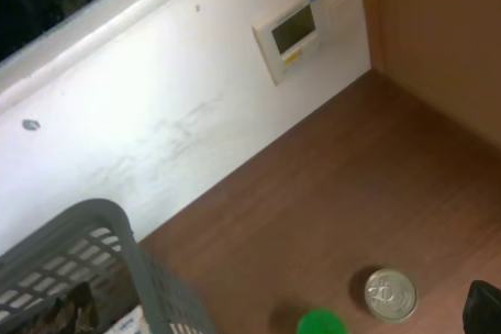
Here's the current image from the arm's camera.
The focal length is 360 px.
tool tip to the green-lidded jar ... 16.7 inches
